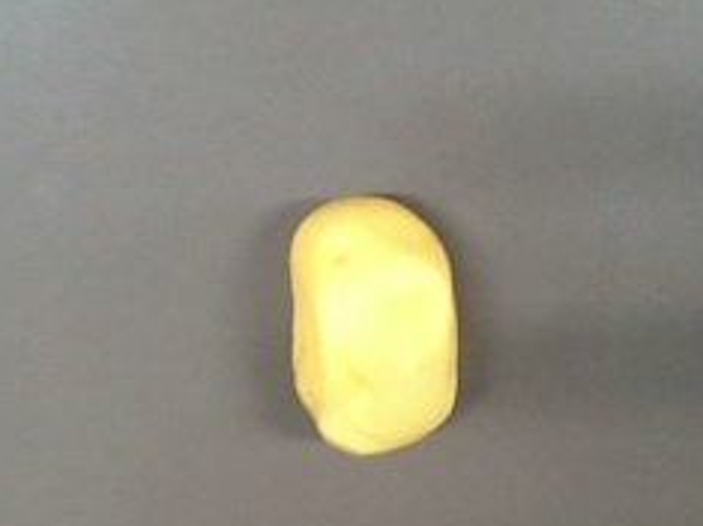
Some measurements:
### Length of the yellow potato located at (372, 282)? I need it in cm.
approximately 8.7 cm

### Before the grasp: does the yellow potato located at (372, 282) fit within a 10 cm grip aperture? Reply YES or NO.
YES

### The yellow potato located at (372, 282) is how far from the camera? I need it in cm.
approximately 38.0 cm

